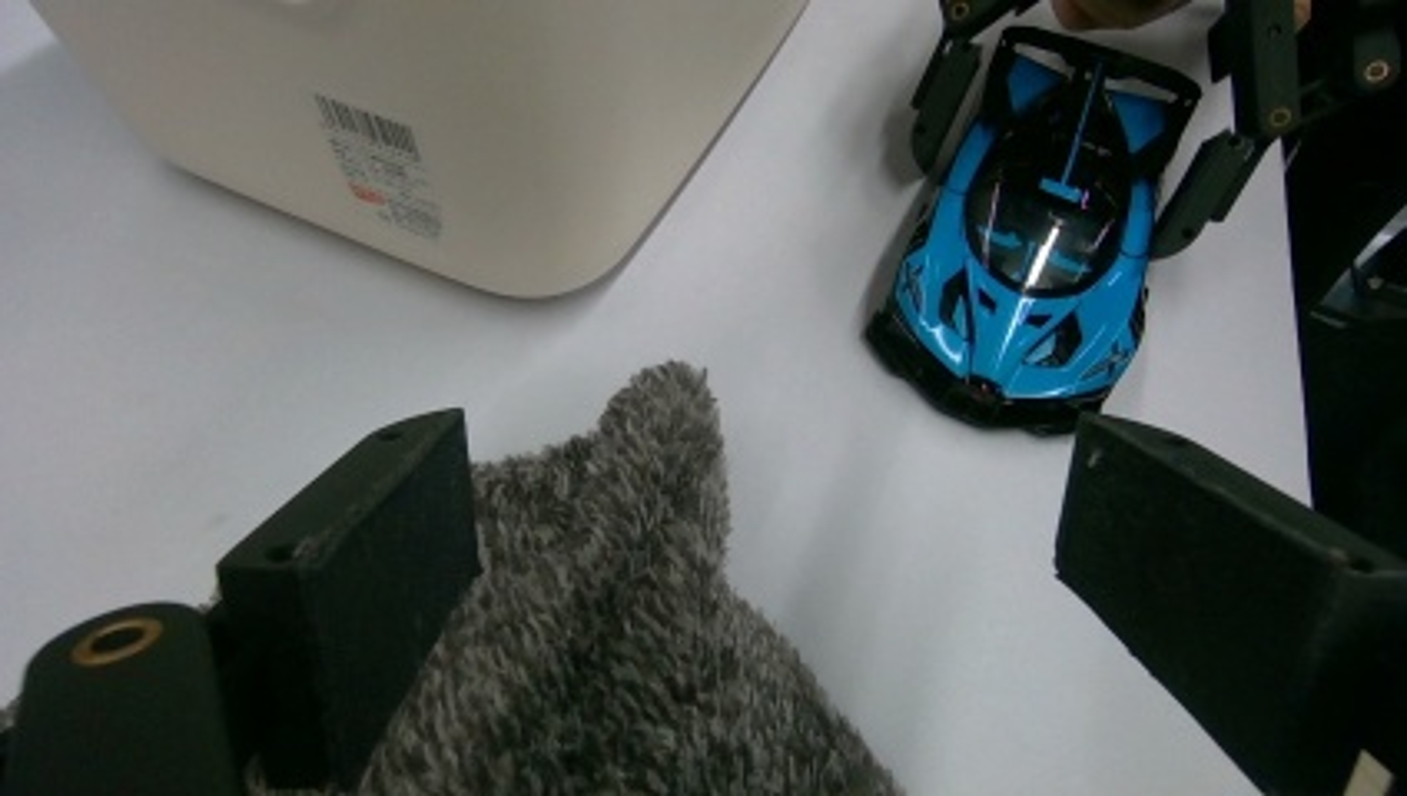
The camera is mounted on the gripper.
the car @ (1003, 326) camera distance - 7.6 inches
estimated width of the car @ (1003, 326) - 2.4 inches
the grey fuzzy cloth @ (612, 684) camera distance - 4.5 inches
